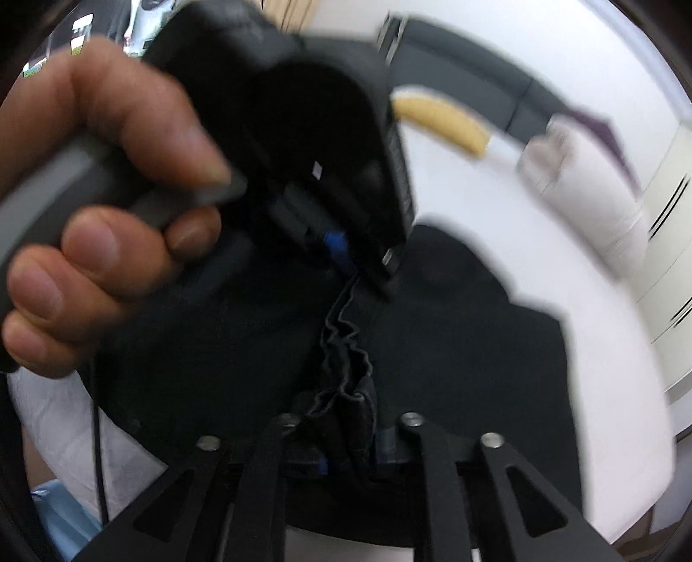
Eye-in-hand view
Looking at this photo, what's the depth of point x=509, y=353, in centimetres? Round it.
Approximately 17cm
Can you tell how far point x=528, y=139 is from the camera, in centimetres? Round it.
Approximately 127cm
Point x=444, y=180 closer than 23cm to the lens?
No
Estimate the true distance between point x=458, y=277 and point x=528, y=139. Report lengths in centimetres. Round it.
Approximately 195cm
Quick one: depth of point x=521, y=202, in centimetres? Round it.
Approximately 62cm
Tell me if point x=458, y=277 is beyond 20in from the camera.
No
